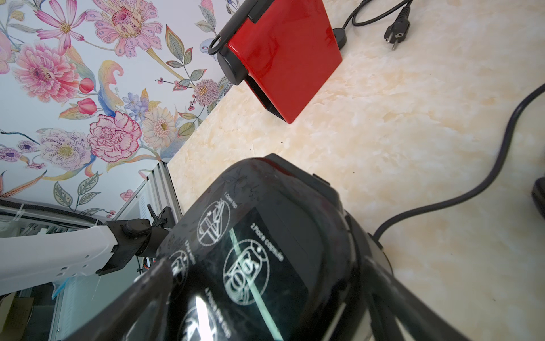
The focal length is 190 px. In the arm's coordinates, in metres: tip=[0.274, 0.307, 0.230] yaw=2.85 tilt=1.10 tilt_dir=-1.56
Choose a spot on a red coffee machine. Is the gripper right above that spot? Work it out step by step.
Red coffee machine: at (279, 59)
Going straight down, the gripper lands at: (267, 272)
Gap right in the picture ≈ -0.031 m, ignoring height (the point only appears right of the landing spot because of the viewpoint)
Gap up in the picture ≈ 0.330 m
Picture right, in the arm's axes = (cos(yaw), sin(yaw)) = (cos(2.85), sin(2.85)) = (-0.958, 0.287)
Picture up, in the arm's axes = (-sin(yaw), cos(yaw)) = (-0.287, -0.958)
Move = gap right × picture right + gap up × picture up = -0.031 × (-0.958, 0.287) + 0.330 × (-0.287, -0.958) = (-0.065, -0.325) m
New position = tip + move = (0.274, 0.307) + (-0.065, -0.325) = (0.209, -0.018) m
Length of the move = √((-0.065)² + (-0.325)²) = 0.331 m
Lined up (within 0.02 m)? 0.331 ≥ 0.02, so no
